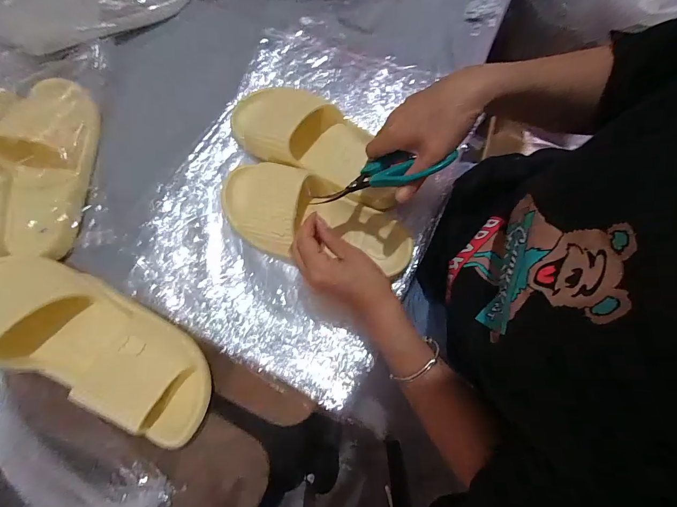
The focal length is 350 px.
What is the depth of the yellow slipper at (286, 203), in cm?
41.4
